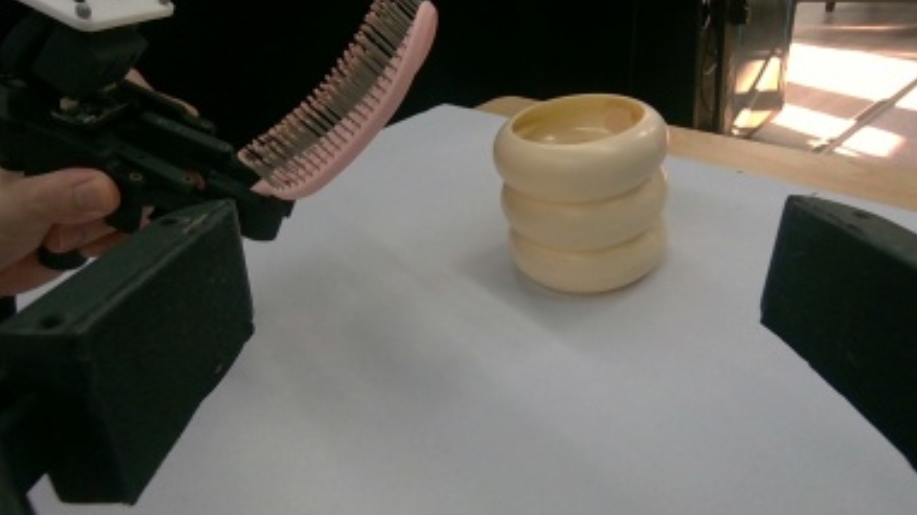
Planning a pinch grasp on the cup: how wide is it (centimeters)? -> about 9.6 cm
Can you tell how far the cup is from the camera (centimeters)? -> about 28.4 cm
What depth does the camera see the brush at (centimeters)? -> about 24.7 cm
